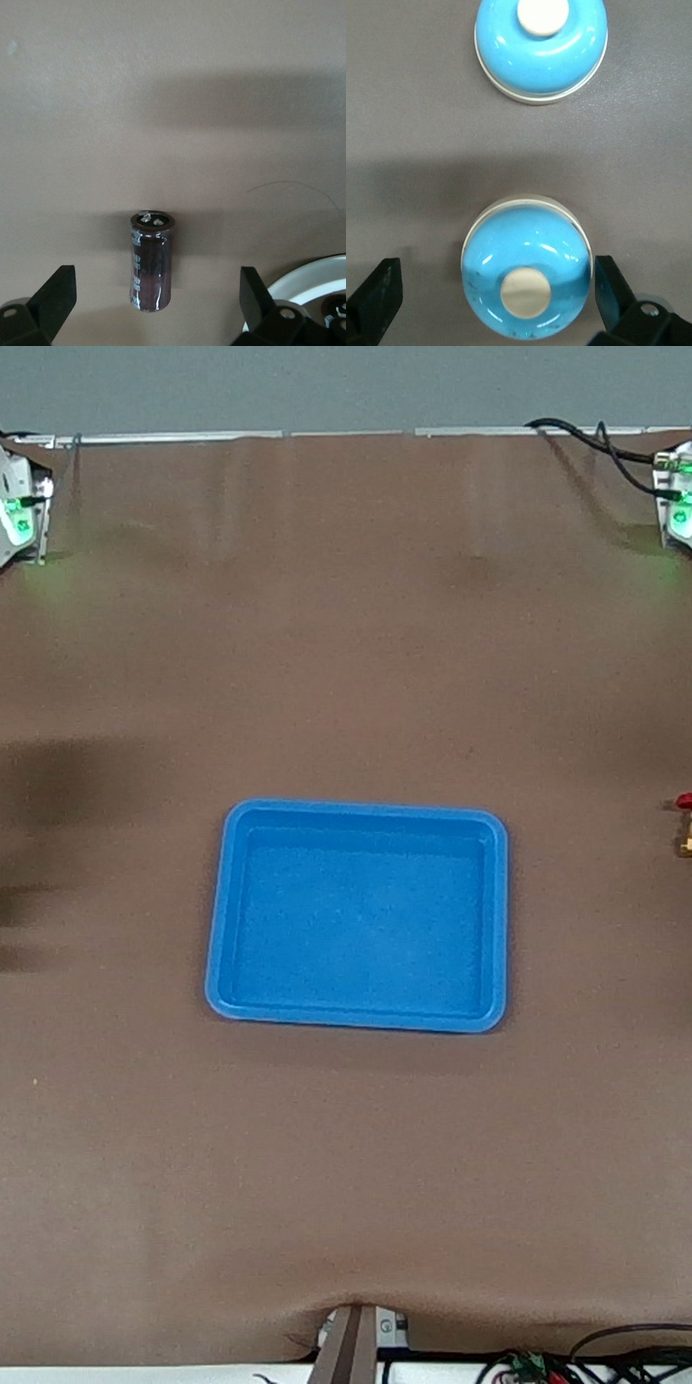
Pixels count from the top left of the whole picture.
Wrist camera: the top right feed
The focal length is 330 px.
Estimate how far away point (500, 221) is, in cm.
14.5
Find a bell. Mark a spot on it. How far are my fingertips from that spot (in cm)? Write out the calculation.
Where the fingertips would meet: pixel (497, 263), depth ≈ 16.4 cm
Bell: pixel (526, 274), depth ≈ 13.3 cm
Forward = object depth - fingertip depth = 13.3 - 16.4 = -3.1 cm
Right of the fingertips ≈ 1.4 cm
Down from the fingertips ≈ -0.7 cm
Total distance = √(forward² + right² + down²) = √((-3.1)² + 1.4² + (-0.7)²) = 3.5 cm
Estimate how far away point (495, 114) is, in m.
0.168
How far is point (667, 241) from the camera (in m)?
0.166
